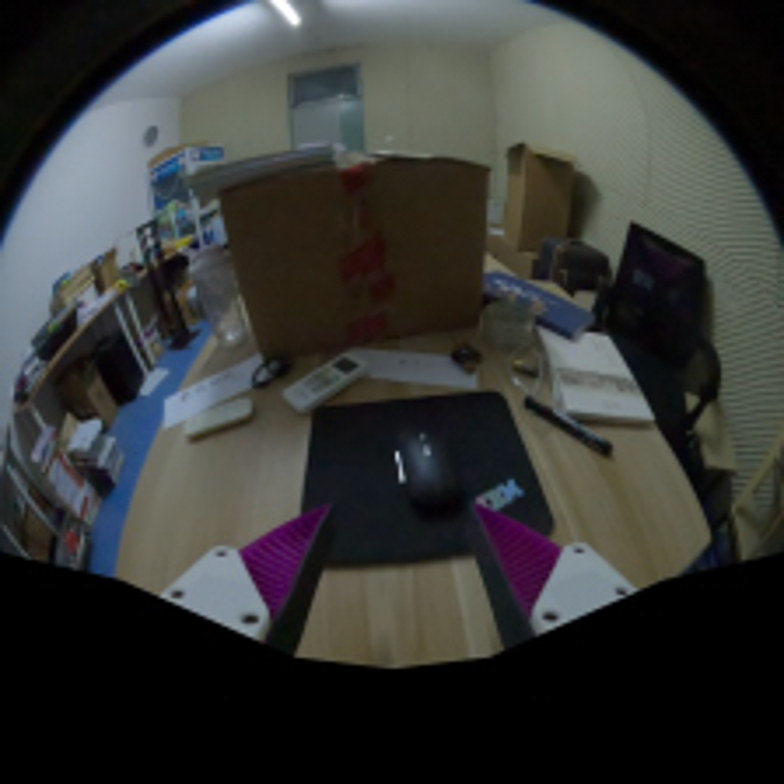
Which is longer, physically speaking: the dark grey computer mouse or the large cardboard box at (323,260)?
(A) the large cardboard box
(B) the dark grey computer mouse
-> (A) the large cardboard box
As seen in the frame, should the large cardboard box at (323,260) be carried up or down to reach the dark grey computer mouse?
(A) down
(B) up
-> (A) down
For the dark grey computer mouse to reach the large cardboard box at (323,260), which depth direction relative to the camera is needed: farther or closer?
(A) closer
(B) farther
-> (B) farther
